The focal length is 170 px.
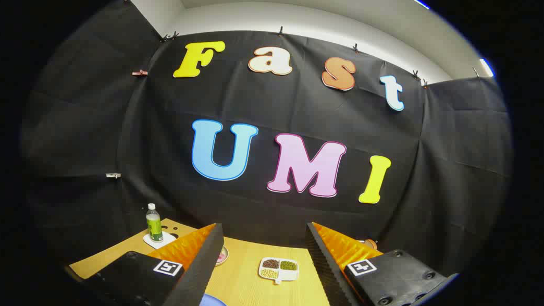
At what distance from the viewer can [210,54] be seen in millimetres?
816

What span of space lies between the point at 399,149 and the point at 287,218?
0.796 meters

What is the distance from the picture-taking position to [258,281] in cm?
44.9

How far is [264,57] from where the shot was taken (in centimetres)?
80.9

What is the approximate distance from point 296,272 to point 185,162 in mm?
813

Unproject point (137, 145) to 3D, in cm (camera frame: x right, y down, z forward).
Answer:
(-85.4, -6.5, 84.5)

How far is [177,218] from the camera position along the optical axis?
847 millimetres

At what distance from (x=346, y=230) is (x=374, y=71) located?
1.114 meters

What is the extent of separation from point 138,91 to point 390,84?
1.643 metres

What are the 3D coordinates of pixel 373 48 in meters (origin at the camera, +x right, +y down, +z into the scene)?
(0.717, -0.850, 0.811)

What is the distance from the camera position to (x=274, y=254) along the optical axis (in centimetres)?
66.5

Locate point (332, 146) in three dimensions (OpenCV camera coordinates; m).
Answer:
(0.300, -0.038, 0.817)

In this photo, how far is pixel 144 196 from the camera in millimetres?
839

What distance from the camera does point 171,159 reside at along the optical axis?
835 millimetres

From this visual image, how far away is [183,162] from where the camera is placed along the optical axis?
2.733 feet

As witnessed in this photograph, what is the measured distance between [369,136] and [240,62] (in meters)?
0.839

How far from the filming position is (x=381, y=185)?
82.1cm

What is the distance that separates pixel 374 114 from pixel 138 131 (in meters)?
1.427
